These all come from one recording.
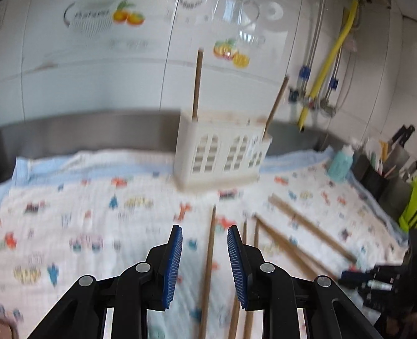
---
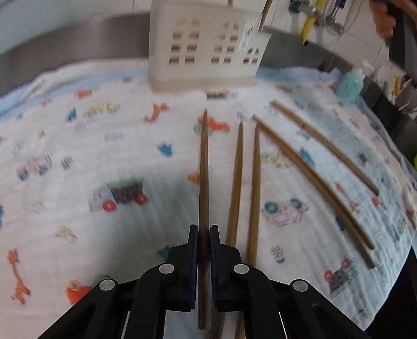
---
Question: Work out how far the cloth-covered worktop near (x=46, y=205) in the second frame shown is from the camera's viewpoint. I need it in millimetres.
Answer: 127

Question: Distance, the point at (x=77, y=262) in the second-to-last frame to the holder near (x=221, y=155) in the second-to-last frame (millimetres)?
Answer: 287

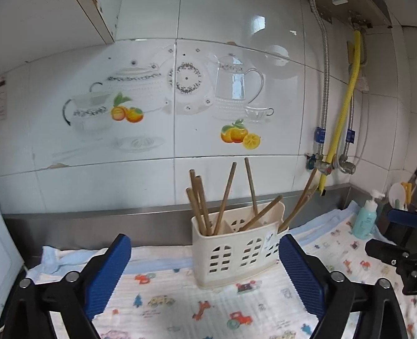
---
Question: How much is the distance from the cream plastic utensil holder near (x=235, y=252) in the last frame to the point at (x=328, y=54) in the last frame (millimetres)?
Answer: 514

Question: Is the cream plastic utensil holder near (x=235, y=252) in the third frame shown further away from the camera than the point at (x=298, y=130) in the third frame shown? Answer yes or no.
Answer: no

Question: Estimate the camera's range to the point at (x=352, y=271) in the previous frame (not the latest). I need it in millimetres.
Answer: 139

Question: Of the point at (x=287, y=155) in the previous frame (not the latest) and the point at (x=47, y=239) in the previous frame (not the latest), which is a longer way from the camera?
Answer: point at (x=287, y=155) in the previous frame (not the latest)

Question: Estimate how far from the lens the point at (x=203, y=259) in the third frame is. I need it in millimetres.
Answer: 302

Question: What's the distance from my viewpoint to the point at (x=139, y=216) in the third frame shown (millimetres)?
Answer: 384

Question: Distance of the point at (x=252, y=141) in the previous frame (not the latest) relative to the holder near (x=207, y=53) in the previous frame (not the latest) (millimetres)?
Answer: 142

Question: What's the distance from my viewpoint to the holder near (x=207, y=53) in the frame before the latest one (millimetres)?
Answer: 239

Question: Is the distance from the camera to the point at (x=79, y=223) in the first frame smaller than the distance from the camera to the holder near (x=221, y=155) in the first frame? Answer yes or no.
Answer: yes

